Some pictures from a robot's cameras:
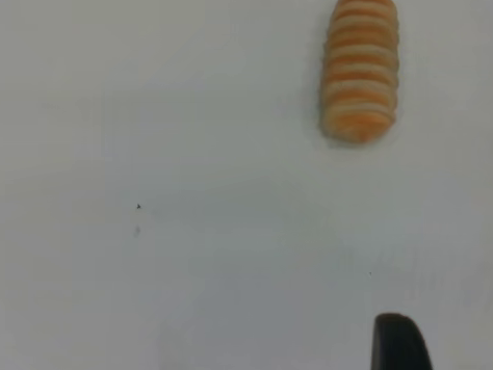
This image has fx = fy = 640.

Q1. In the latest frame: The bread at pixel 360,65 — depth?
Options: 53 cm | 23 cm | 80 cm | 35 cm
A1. 53 cm

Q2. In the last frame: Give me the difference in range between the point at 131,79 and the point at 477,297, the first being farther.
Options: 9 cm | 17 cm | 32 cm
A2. 9 cm

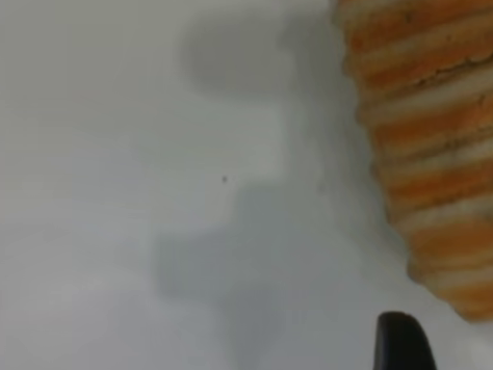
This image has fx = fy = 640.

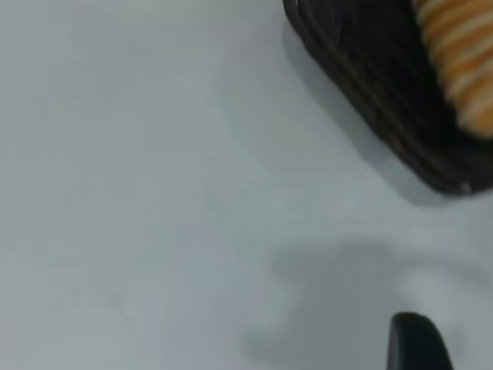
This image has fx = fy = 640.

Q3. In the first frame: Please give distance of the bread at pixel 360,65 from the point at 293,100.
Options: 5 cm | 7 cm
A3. 7 cm

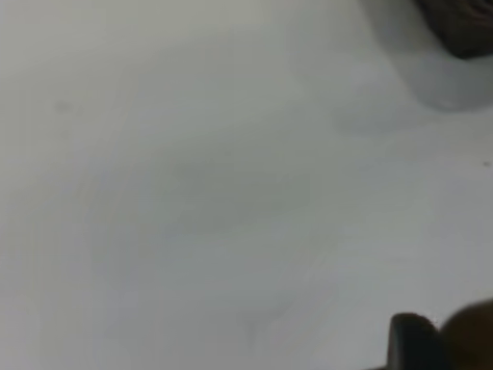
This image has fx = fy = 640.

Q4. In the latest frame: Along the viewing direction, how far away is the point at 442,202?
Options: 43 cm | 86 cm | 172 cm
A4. 43 cm

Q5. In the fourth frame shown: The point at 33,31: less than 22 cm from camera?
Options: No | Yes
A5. No

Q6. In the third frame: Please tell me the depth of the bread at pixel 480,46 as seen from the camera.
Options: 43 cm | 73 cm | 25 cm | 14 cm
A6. 43 cm

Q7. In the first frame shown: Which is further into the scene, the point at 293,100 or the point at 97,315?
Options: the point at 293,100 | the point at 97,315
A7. the point at 293,100

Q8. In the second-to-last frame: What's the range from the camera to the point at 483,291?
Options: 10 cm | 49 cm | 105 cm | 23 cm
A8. 49 cm

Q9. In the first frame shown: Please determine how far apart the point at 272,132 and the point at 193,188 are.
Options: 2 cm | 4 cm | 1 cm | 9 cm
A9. 9 cm

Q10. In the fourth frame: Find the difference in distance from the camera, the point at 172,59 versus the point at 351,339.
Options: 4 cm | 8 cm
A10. 8 cm

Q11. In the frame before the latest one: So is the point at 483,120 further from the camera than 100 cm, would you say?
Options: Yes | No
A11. No

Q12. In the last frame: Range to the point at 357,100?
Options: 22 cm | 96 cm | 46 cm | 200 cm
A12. 46 cm

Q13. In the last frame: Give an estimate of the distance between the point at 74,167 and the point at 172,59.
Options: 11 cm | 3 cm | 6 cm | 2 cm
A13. 11 cm

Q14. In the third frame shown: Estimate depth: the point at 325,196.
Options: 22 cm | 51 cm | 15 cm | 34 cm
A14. 51 cm

